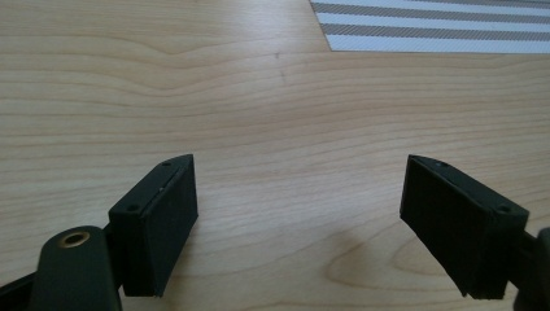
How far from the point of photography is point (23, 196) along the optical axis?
10.0 cm

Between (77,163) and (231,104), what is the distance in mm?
69

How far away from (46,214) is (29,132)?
0.037 m

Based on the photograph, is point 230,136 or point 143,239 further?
point 230,136

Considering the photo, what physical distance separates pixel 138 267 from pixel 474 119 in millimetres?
182

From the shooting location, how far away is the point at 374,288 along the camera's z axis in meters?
0.105

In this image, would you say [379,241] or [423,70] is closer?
[379,241]

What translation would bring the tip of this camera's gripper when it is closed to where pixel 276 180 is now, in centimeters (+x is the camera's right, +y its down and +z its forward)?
(-0.9, 0.4, 0.8)

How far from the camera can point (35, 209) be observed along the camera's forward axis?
0.323 ft

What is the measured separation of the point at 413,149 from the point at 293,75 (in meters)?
0.073

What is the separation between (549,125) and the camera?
171mm

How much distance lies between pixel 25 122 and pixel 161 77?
58mm

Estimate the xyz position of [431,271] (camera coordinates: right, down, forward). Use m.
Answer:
(0.063, 0.047, 0.112)

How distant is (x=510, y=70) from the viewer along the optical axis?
0.636 ft

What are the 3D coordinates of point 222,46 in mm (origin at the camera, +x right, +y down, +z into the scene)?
(-28, -61, 156)

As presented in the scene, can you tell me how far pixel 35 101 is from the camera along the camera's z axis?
4.69 inches

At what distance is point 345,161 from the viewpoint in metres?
0.131

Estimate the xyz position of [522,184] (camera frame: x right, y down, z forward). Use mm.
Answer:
(127, 15, 143)

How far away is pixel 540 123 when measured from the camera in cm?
17.0

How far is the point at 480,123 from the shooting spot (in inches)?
6.31

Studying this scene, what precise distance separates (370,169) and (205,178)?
0.075m

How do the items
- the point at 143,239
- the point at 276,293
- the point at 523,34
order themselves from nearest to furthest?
1. the point at 143,239
2. the point at 276,293
3. the point at 523,34

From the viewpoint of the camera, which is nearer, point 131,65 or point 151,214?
point 151,214

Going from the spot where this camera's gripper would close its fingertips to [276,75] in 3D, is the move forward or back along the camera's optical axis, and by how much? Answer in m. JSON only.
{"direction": "forward", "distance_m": 0.039}

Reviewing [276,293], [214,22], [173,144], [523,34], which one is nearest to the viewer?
[276,293]

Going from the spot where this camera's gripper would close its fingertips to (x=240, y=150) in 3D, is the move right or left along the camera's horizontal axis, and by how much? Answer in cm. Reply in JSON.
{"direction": "left", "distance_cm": 2.5}

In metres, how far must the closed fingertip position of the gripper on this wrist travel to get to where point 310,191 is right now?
0.013
